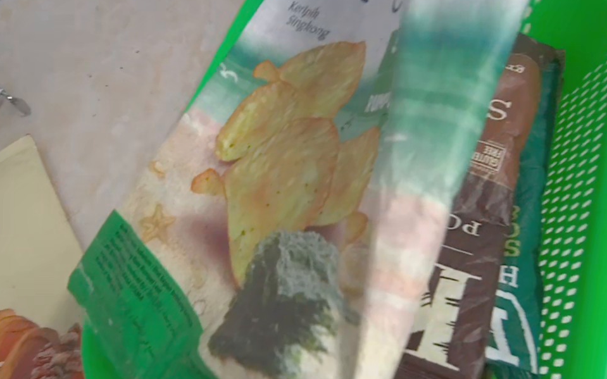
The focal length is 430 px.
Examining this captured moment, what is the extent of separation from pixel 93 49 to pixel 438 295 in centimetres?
40.2

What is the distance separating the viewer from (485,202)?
24.5cm

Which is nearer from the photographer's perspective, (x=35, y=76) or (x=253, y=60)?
(x=253, y=60)

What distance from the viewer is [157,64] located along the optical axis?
16.43 inches

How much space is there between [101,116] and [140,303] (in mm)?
274

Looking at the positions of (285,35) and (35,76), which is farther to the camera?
(35,76)

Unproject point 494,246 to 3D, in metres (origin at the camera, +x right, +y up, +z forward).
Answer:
(0.106, -0.030, 0.231)

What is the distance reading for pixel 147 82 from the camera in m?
0.411

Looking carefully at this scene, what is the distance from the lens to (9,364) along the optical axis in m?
0.307

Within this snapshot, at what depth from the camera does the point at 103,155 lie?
384 mm

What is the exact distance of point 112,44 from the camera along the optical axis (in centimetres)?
43.6

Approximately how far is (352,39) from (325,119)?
0.038 metres

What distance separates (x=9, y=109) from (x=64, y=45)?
80 mm

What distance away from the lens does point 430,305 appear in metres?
0.214

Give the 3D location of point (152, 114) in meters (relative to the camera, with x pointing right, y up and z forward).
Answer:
(-0.138, 0.062, 0.395)

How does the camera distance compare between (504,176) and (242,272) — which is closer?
(242,272)

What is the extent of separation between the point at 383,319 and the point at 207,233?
0.110m

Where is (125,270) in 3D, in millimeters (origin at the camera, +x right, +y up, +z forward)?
(-81, -35, 194)

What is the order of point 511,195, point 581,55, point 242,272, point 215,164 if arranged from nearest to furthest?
point 242,272 → point 215,164 → point 511,195 → point 581,55

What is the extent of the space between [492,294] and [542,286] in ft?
0.151

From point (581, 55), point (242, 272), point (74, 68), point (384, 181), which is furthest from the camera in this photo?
point (74, 68)

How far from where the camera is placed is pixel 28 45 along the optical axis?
1.484 ft

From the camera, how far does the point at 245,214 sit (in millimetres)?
175
